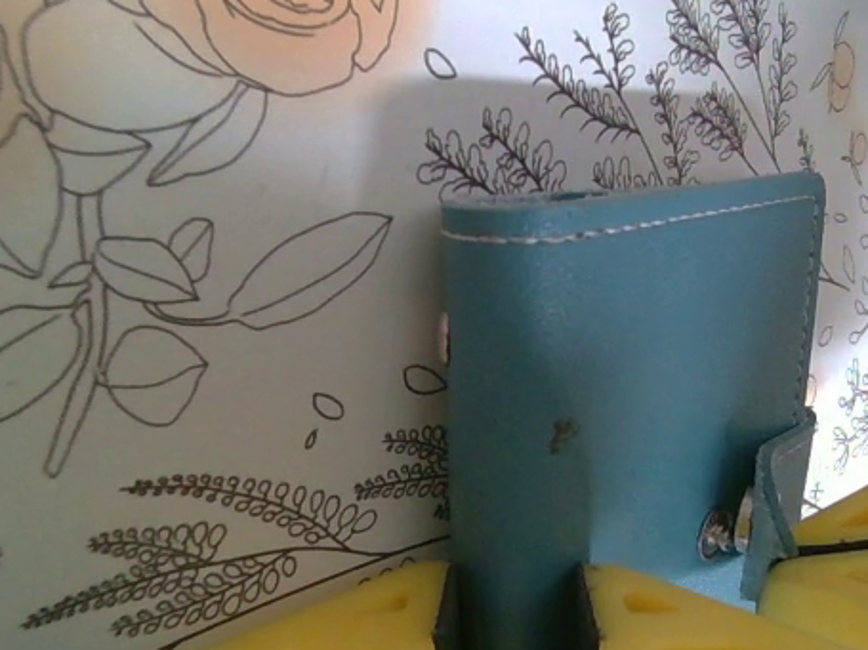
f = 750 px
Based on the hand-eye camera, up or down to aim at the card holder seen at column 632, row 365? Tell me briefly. That's a move up.
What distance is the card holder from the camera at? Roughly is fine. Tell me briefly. About 3 inches.
